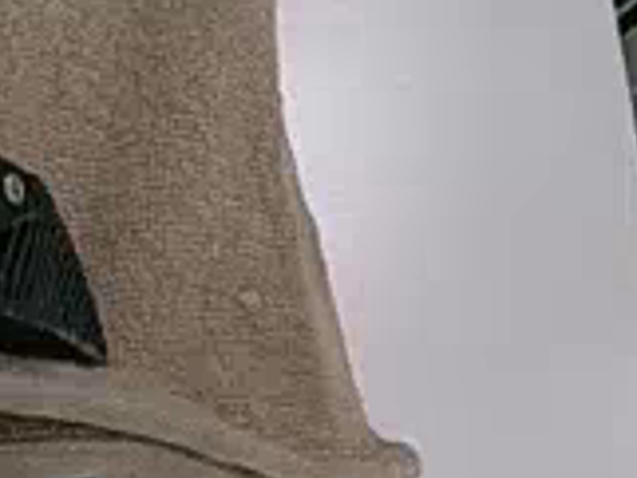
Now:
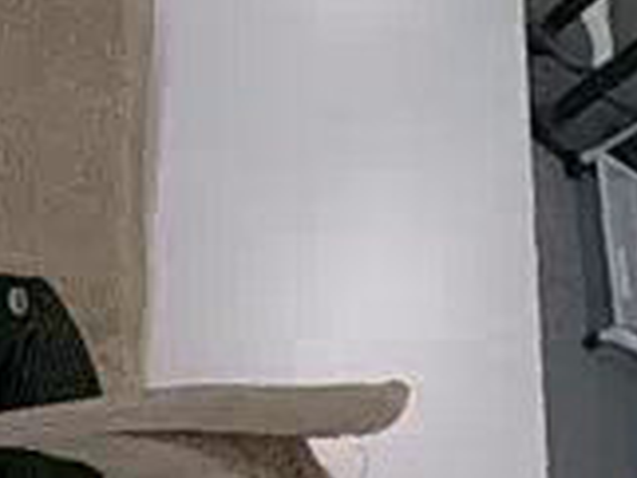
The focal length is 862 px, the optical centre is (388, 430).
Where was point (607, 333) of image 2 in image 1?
hidden
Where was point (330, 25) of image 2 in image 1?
out of view
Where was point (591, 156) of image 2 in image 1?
out of view
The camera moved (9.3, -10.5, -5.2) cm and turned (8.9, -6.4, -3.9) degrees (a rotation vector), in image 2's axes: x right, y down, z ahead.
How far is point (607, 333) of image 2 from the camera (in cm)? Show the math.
Same point in image 1: hidden, so can't triangulate
Depth by eye ≈ 200.0 cm
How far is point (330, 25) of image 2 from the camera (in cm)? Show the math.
Same point in image 1: out of view, so can't triangulate
Depth by eye ≈ 49.9 cm
